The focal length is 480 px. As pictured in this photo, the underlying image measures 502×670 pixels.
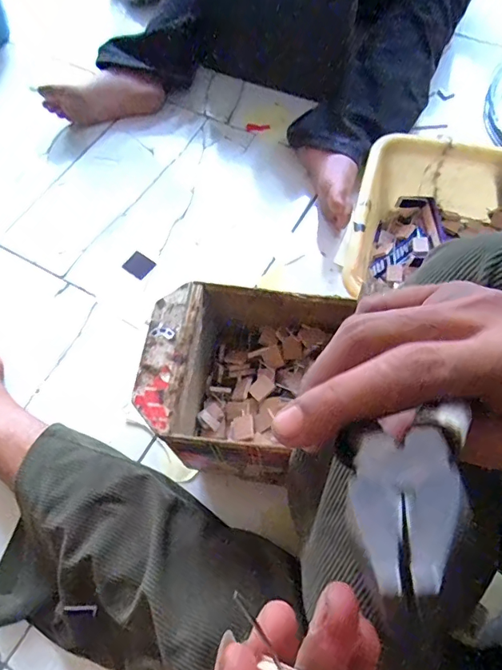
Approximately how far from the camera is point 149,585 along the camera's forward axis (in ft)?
1.376

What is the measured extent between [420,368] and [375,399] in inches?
0.63

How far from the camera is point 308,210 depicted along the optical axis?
72.9 centimetres

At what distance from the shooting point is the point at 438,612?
1.216 ft

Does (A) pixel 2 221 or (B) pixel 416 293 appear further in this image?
(A) pixel 2 221

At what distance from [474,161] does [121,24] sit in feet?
2.546

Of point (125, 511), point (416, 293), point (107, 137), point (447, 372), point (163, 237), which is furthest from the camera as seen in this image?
point (107, 137)

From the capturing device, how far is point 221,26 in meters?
0.792

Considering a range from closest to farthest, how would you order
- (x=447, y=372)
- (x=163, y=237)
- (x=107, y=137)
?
(x=447, y=372) < (x=163, y=237) < (x=107, y=137)

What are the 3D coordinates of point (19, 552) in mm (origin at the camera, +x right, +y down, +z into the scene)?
(-257, 241, 530)

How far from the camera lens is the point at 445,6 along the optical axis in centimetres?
72.9

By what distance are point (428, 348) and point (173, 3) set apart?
0.886 metres

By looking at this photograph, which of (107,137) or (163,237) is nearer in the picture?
(163,237)

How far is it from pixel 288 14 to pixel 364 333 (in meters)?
0.719

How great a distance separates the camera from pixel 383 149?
0.617m

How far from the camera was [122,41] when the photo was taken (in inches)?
31.37

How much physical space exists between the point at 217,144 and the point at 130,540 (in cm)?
63.2

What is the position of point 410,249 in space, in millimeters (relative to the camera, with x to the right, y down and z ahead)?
(214, -115, 640)

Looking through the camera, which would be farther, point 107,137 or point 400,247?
point 107,137

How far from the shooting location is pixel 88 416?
2.010ft

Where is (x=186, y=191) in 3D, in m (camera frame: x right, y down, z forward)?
(-0.104, -0.232, 0.771)

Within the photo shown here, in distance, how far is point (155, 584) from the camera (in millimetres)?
421

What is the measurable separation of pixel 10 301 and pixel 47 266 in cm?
7.2
